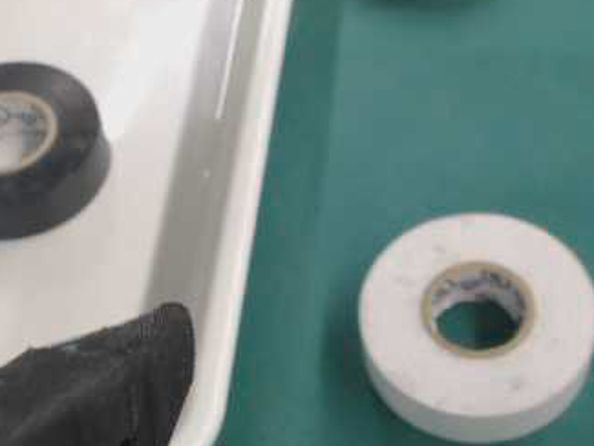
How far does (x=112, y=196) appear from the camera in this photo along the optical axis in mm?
429

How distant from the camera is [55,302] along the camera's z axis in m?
0.404

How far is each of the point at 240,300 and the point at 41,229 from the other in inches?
3.98

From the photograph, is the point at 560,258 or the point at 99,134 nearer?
the point at 560,258

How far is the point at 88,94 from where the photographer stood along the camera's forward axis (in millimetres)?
431

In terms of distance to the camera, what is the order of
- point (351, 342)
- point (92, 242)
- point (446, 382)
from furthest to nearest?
point (92, 242) → point (351, 342) → point (446, 382)

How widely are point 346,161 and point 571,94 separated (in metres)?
0.091

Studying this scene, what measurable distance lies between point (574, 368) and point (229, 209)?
11.9 cm

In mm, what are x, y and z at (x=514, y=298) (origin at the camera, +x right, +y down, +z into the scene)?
(71, 25, 378)

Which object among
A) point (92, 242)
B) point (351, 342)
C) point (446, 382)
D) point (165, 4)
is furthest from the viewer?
point (165, 4)

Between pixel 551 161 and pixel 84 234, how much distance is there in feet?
0.559

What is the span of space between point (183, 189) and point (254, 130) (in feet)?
0.169

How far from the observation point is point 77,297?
40.5 centimetres

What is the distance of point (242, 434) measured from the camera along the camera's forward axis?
1.215ft

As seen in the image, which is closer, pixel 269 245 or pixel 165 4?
pixel 269 245

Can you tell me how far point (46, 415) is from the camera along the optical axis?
0.115m

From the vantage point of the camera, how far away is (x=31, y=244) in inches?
16.51

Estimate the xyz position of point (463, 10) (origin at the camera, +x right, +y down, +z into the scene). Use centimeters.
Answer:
(6.7, -8.6, 47.4)

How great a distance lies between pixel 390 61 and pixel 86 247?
0.139 metres

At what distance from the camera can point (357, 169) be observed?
1.410 ft

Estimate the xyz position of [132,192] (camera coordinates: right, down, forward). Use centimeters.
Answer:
(-5.9, -1.1, 42.9)

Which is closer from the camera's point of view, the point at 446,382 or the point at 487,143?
the point at 446,382

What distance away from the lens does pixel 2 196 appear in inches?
16.06
